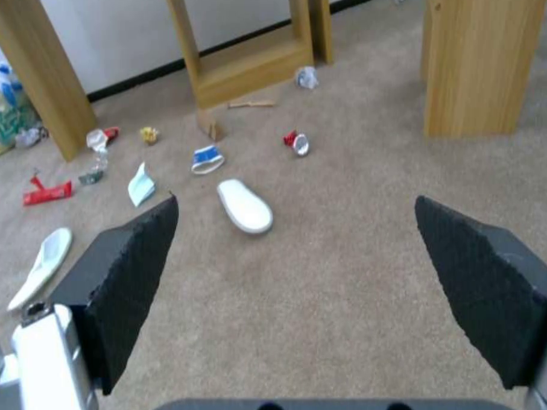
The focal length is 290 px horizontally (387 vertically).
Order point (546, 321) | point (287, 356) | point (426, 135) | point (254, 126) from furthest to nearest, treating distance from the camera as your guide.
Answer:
point (254, 126) → point (426, 135) → point (287, 356) → point (546, 321)

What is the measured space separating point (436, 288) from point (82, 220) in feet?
3.776

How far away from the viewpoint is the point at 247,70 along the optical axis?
1.364 m

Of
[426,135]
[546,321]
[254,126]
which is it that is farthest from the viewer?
[254,126]

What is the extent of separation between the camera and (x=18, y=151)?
168.3 cm

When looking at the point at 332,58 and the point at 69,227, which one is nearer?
the point at 69,227

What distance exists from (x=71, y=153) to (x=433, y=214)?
1707 millimetres

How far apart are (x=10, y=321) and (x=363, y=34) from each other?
172.2 cm

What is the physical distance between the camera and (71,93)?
153.7 centimetres

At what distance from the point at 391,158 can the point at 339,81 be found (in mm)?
507

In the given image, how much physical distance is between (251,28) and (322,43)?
0.695 meters

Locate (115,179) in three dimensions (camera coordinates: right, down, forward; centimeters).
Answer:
(-65.2, -7.8, 119.9)

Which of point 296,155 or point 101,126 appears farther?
point 101,126

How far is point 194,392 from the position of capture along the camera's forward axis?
581 millimetres

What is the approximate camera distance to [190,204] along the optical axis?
0.973m

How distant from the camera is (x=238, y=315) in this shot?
66.9cm

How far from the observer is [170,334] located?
679 millimetres

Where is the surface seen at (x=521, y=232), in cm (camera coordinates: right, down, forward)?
(54.4, 4.5, 62.9)

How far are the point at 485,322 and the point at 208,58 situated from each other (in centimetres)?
170.3

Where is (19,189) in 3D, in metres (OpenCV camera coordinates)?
(-1.190, -0.054, 1.357)

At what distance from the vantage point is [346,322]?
60.2 cm

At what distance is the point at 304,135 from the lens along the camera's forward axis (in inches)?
42.18
